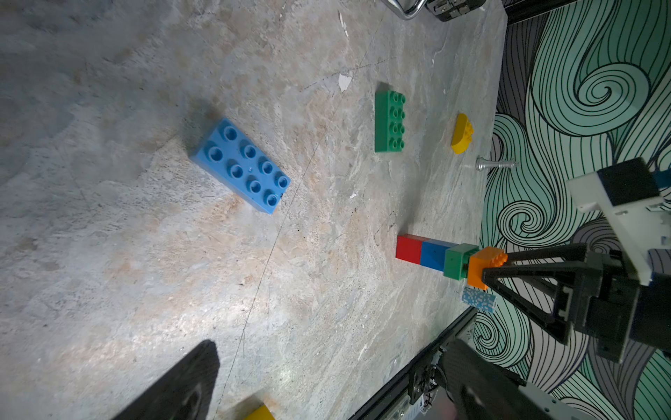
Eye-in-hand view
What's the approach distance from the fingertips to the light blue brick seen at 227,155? 94 mm.
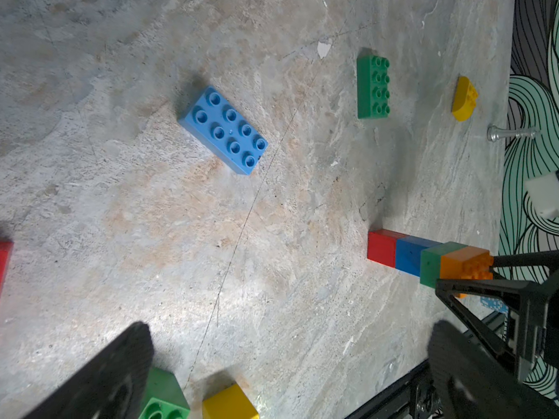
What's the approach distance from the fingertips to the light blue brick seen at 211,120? 138 mm.
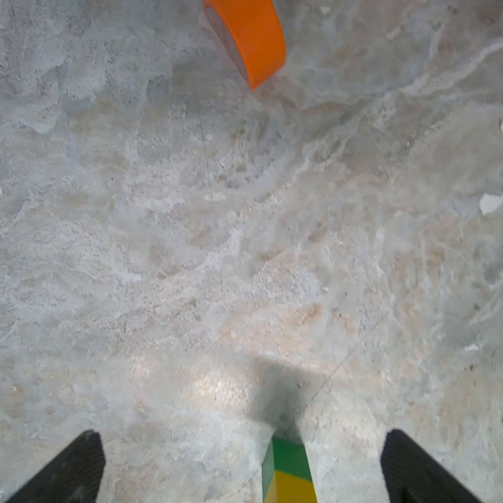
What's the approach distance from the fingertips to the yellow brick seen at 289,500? 59 mm.
